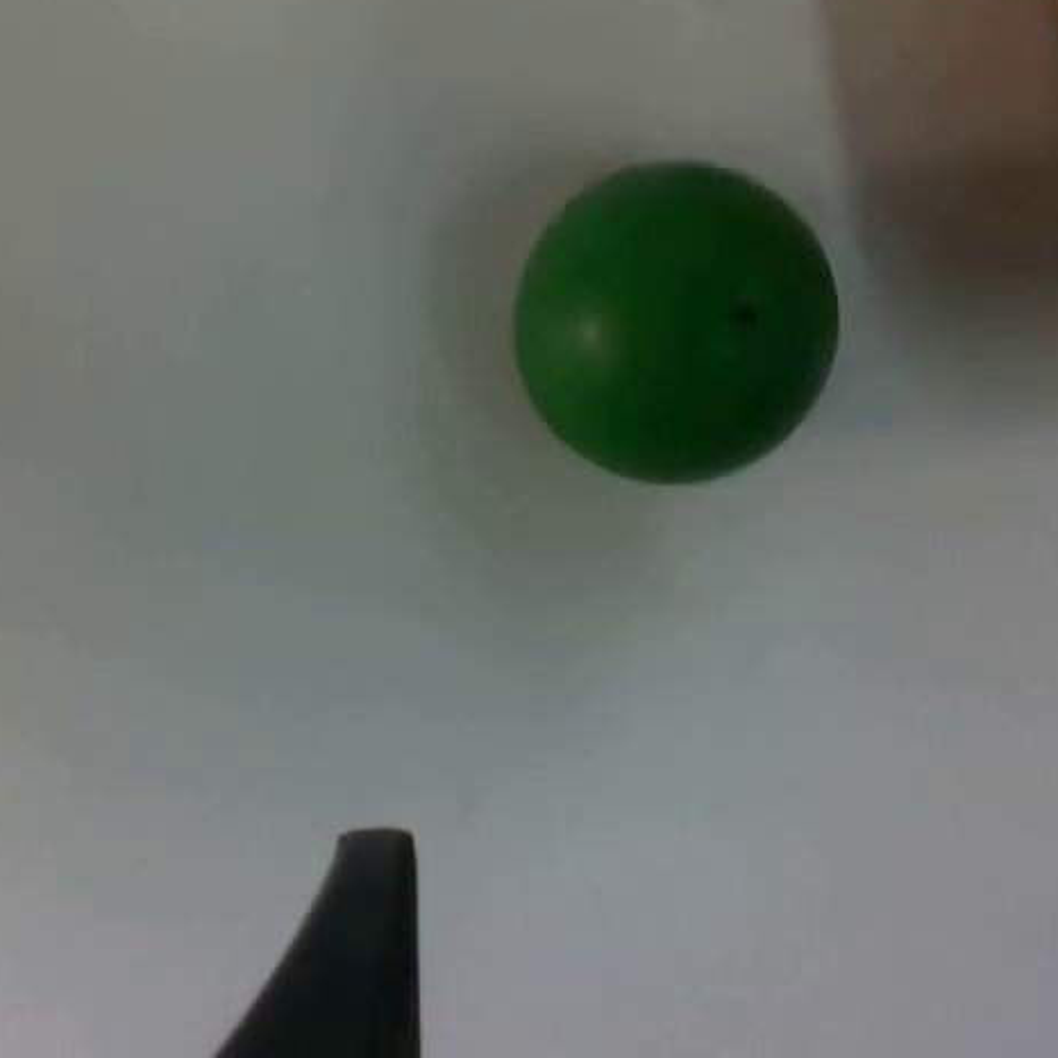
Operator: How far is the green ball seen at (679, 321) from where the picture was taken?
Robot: Around 0.178 metres.
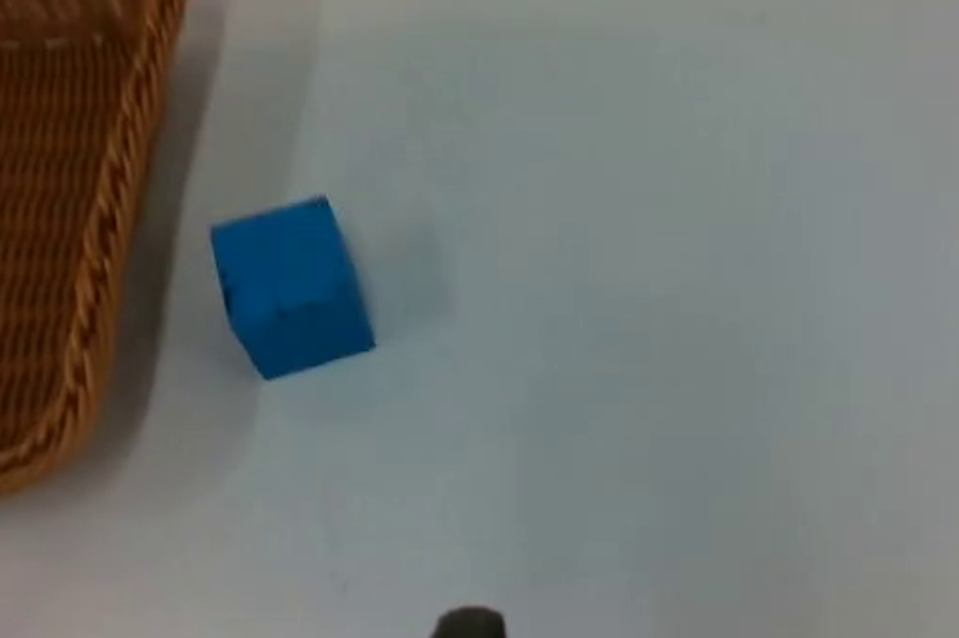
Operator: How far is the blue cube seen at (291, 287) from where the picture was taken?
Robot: Around 0.454 metres.
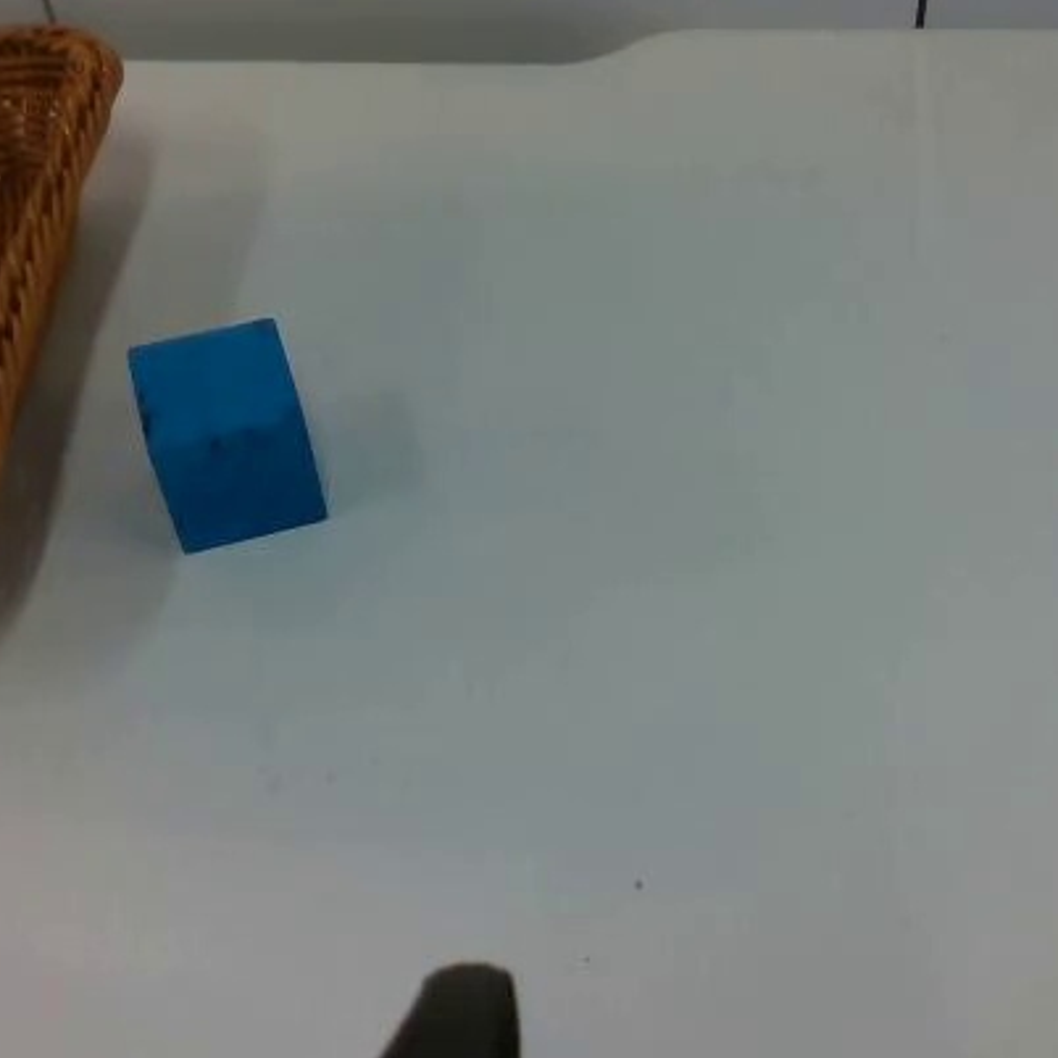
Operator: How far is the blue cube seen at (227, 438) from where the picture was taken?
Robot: Around 0.500 metres.
